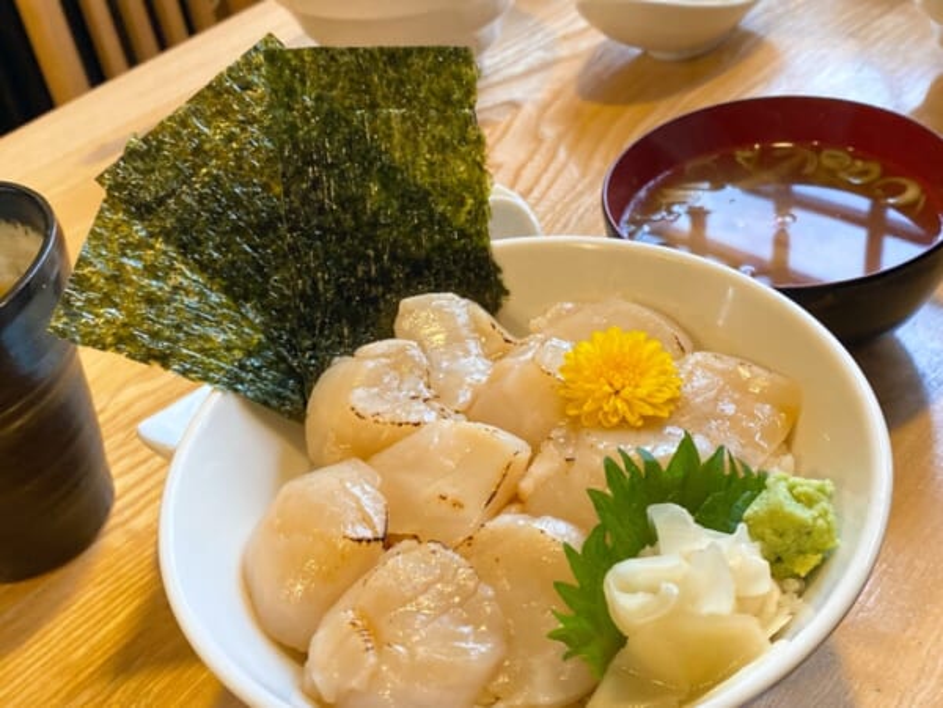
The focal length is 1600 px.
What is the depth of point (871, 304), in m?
0.451
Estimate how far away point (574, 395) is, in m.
0.417
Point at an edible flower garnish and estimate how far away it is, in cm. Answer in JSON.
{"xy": [618, 379], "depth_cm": 40.9}
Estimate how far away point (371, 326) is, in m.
0.466
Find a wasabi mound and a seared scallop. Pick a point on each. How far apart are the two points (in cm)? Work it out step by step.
Wasabi mound: at (794, 524), depth ≈ 37.4 cm
Seared scallop: at (313, 548), depth ≈ 38.9 cm
Difference in the image plane ≈ 11.4 cm
Depth difference = 38.9 - 37.4 = 1.5 cm
Total distance = sqrt(difference in the image plane^2 + depth difference^2) = sqrt(11.4^2 + 1.5^2) = 11.5 cm
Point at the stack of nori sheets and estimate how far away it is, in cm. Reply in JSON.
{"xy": [289, 219], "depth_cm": 46.1}
